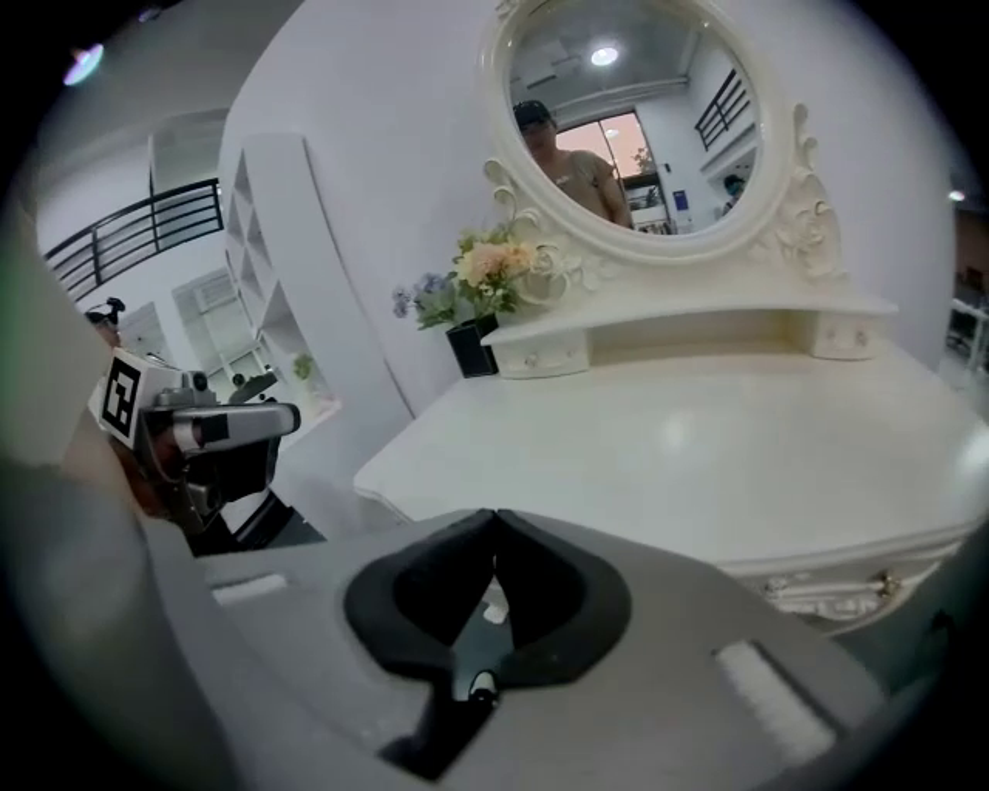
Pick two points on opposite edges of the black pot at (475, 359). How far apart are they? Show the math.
Physical size ≈ 12.7 cm
Opposite edges: (472, 320), (472, 376)
Size in pixels = 376 − 320 = 56 px
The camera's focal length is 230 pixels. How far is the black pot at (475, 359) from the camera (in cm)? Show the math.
Depth = focal length × physical size / size in pixels = 230 × 12.7 / 56 = 52.2 cm
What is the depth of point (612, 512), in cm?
16.4
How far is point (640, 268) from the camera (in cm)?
32.4
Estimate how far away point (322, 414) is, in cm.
75.9
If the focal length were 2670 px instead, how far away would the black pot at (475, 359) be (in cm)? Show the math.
Depth = focal length × physical size / size in pixels = 2670 × 12.7 / 56 = 605.5 cm
